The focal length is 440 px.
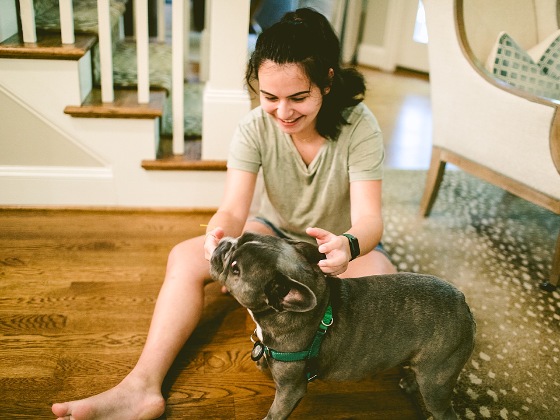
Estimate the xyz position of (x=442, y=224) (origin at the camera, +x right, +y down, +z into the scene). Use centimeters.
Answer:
(84, 8, 229)

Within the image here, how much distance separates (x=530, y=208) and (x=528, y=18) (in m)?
1.03

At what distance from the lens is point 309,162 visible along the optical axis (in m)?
1.43

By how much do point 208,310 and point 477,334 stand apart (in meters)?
0.97

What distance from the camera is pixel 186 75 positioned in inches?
124

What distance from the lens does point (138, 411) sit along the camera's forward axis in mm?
1131

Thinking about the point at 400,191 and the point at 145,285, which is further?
the point at 400,191

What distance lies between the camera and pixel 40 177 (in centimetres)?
210

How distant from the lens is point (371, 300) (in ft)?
3.40

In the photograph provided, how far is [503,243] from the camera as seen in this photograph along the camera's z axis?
217 cm

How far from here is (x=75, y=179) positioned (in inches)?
83.4

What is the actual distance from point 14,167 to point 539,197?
2353 millimetres

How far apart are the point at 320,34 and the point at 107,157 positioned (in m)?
1.32

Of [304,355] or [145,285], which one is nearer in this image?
[304,355]

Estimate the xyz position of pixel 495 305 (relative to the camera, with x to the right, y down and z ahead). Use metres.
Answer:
(0.85, 0.38, 1.74)

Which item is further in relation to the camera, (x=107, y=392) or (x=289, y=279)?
(x=107, y=392)

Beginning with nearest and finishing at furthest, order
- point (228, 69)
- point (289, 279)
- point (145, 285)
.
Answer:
point (289, 279)
point (145, 285)
point (228, 69)

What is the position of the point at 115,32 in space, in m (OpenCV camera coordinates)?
(-0.96, -1.03, 2.58)

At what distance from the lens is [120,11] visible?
2.65 m

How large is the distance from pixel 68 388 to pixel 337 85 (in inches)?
45.4

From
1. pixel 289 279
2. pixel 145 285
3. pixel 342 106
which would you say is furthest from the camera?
pixel 145 285

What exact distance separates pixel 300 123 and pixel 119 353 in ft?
2.95

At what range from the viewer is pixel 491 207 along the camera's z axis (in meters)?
2.50
